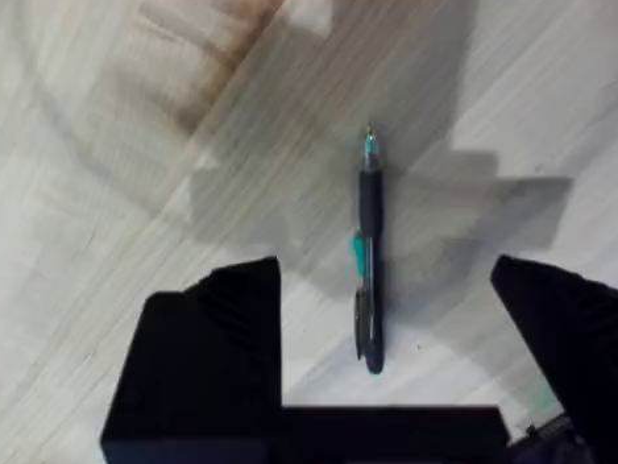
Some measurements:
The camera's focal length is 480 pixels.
The point at <323, 353> sits deeper in the scene than the point at <11, 49>, by 0.088 m.
The slim black pen at <369, 252> lies at roughly 0.245 m from the camera.
The estimated depth of the point at <314, 149> from the camera is 0.224 m.
In this image, the depth of the point at <440, 313> is roughly 0.274 m.
In camera coordinates, the point at <579, 211> has a depth of 0.245 m.
